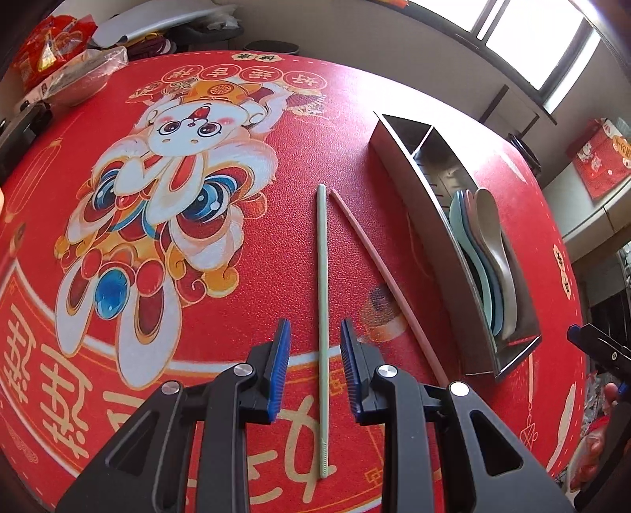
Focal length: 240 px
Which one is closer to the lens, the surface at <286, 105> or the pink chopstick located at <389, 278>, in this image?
The pink chopstick located at <389, 278>
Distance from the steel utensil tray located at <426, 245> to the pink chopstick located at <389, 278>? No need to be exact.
55 millimetres
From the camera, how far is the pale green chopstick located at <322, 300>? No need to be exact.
162 millimetres
